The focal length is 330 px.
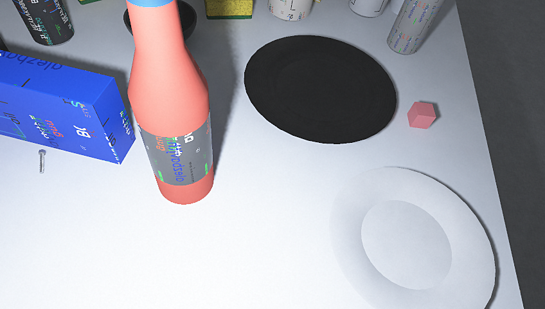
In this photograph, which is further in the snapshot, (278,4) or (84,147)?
(278,4)

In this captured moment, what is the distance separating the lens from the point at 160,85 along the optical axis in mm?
227

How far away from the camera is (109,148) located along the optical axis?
1.139ft

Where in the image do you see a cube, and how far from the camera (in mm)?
(421, 115), 435 mm

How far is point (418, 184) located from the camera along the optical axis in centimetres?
38.6

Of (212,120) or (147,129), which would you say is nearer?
(147,129)

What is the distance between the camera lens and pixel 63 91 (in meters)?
0.30

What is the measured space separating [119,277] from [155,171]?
3.96 inches

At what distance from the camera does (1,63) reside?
31.0cm

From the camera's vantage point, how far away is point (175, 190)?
328mm

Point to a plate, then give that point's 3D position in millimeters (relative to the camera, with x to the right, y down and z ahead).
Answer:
(320, 89), at (67, -91, 471)

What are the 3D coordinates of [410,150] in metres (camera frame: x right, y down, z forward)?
(0.178, -0.005, 0.431)

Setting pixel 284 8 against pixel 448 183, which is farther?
pixel 284 8

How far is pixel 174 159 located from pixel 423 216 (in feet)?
0.90

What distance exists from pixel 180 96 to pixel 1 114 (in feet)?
0.77

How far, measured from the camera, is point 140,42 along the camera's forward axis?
20.8cm

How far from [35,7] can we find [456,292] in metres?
0.58

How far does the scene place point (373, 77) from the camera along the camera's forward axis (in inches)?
19.22

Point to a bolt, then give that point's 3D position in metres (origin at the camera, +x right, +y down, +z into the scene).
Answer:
(42, 160), at (-0.247, 0.007, 0.359)

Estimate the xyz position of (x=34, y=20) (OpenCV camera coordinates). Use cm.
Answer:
(-30.6, -17.2, 43.0)
